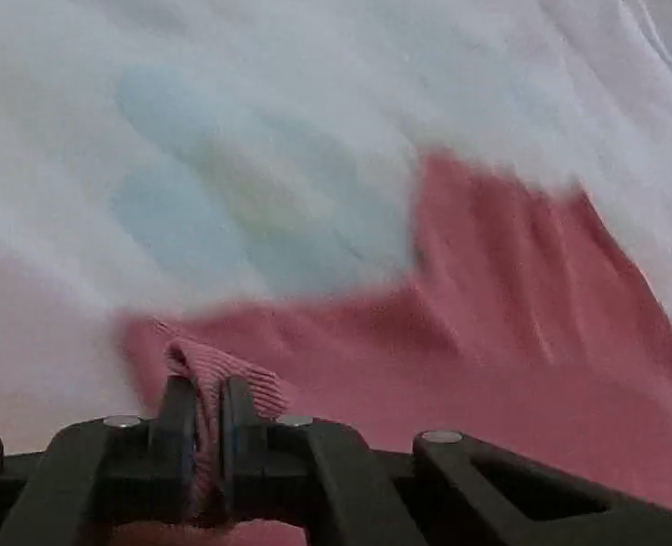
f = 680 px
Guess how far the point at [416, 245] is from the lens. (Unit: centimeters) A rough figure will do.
34 cm
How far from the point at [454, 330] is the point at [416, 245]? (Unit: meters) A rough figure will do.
0.05 m
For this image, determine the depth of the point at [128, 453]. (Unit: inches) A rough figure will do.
4 in
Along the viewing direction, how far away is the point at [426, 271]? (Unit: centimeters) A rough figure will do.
32 cm
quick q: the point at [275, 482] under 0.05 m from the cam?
No
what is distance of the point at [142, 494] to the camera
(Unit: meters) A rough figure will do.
0.10 m
